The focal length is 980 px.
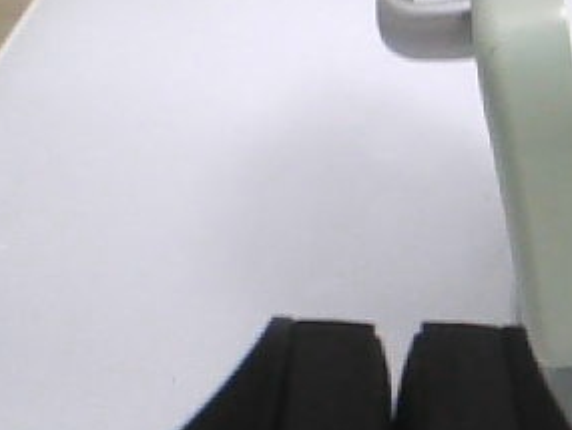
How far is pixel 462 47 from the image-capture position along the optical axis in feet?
1.160

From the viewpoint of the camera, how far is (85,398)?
0.529 metres

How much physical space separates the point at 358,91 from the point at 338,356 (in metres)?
0.631

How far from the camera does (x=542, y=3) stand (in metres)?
0.312

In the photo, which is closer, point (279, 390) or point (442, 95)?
point (279, 390)

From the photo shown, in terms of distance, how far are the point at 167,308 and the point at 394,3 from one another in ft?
0.877

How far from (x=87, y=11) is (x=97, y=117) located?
6.87 inches

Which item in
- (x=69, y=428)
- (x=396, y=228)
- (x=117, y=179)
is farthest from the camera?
(x=117, y=179)

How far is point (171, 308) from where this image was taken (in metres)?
0.572

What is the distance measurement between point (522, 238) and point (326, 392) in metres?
0.255

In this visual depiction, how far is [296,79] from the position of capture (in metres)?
0.749

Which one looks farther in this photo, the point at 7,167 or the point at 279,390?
the point at 7,167

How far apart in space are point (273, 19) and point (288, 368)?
74.6 centimetres

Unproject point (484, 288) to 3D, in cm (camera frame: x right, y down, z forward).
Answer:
(11.3, 4.2, 55.3)

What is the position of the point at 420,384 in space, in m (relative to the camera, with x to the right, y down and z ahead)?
(0.014, 0.017, 0.100)

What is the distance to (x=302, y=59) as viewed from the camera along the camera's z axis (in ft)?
2.531

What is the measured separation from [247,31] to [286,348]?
0.729 meters

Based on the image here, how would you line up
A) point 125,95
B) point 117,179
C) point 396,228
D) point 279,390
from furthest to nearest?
point 125,95, point 117,179, point 396,228, point 279,390

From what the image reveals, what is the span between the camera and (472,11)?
336 mm

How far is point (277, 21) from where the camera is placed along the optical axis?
82.5cm

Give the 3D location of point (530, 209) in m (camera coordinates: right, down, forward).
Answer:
(0.084, -0.002, 0.332)

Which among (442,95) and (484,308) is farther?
(442,95)

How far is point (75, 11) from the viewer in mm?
874
